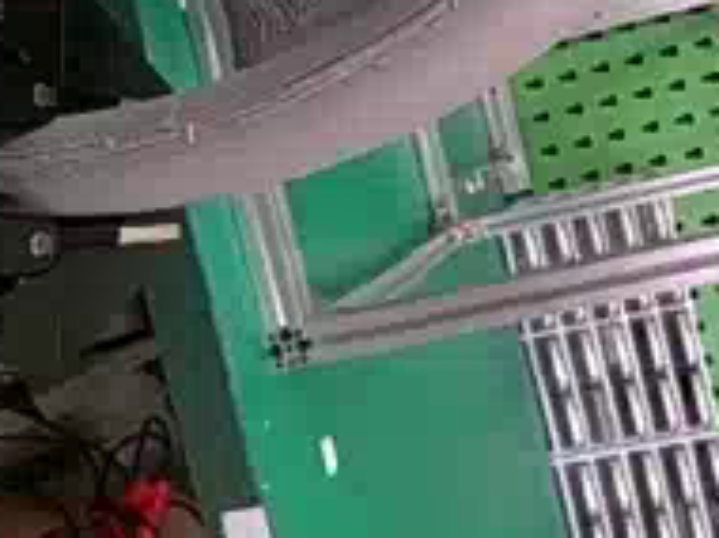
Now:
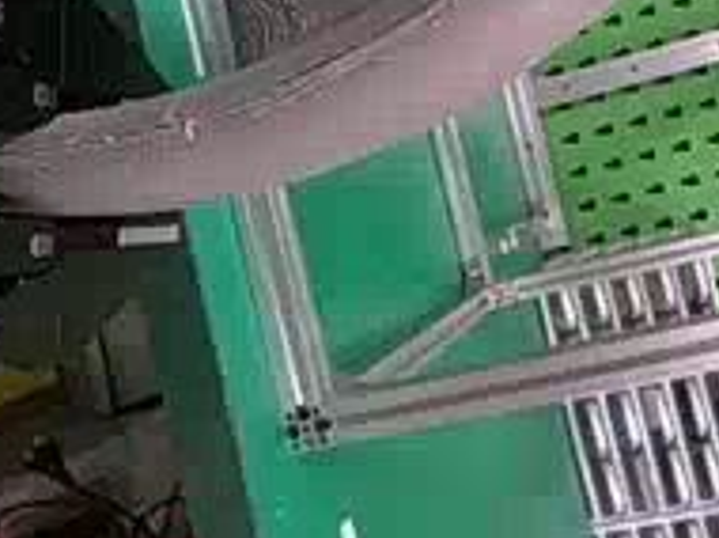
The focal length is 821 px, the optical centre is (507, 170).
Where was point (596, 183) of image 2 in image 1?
[558, 128]
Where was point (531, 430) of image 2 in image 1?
[498, 358]
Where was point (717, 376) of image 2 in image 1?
[673, 316]
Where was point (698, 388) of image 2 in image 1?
[655, 326]
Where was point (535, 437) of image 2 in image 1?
[502, 366]
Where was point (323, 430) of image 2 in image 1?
[305, 349]
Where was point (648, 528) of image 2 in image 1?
[605, 459]
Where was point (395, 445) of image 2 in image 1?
[369, 370]
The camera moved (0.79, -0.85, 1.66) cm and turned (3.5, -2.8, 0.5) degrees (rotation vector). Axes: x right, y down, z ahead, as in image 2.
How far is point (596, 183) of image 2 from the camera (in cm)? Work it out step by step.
In image 1: (558, 128)
Lens distortion: small
Without the rotation = (558, 128) rotated by (-3.5, 2.8, -0.5) degrees = (598, 178)
Shift in y = 178 - 183 = -5 px, too small to triangulate
Estimated depth ≈ 118.6 cm
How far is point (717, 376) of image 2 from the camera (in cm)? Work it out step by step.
In image 1: (673, 316)
Lens distortion: small
Without the rotation = (673, 316) rotated by (-3.5, 2.8, -0.5) degrees = (719, 369)
Shift in y = 369 - 376 = -7 px, too small to triangulate
Estimated depth ≈ 100.4 cm
